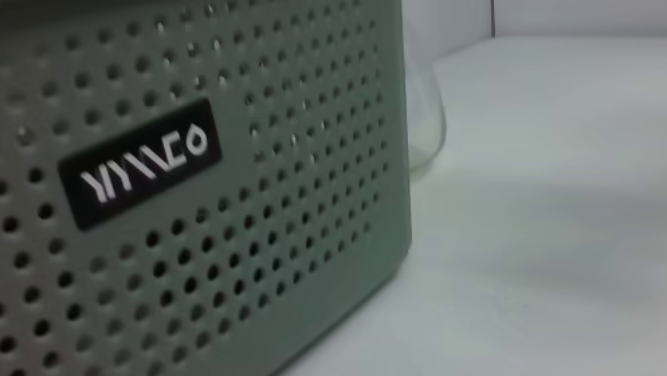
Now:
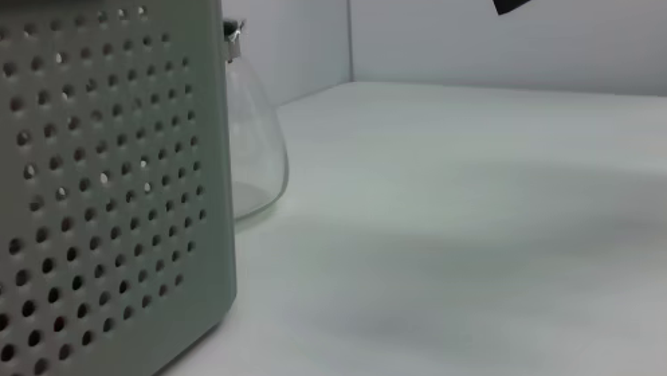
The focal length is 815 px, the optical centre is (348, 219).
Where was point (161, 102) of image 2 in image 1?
[353, 63]
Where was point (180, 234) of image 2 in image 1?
[367, 185]
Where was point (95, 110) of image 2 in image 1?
[302, 72]
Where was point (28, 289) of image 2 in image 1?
[253, 232]
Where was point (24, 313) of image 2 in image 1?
[251, 253]
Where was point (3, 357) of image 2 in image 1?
[235, 291]
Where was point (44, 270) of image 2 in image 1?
[265, 216]
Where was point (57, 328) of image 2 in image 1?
[274, 267]
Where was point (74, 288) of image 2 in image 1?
[287, 232]
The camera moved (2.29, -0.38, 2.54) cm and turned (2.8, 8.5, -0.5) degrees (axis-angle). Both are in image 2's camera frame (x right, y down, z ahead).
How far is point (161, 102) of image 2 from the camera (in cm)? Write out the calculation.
Same point in image 1: (353, 63)
Lens distortion: small
With the camera's turn undone = (353, 63) rotated by (-2.8, -8.5, 0.5) degrees = (233, 102)
Disparity in x = 233 - 161 = 72 px
Pixels from centre = 233 - 348 = -115 px
Depth = (focal length * move right - pixels from centre * move ahead) / disparity = (815 * 2.29 - (-115) * 2.54) / 72 = (1866.35 - (-292.1)) / 72 = 2158.45 / 72 = 30.0 cm
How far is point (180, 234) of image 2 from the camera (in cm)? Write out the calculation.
Same point in image 1: (367, 185)
Lens distortion: small
With the camera's turn undone = (367, 185) rotated by (-2.8, -8.5, 0.5) degrees = (246, 224)
Disparity in x = 246 - 180 = 66 px
Pixels from centre = 246 - 348 = -102 px
Depth = (focal length * move right - pixels from centre * move ahead) / disparity = (815 * 2.29 - (-102) * 2.54) / 66 = (1866.35 - (-259.08)) / 66 = 2125.43 / 66 = 32.2 cm
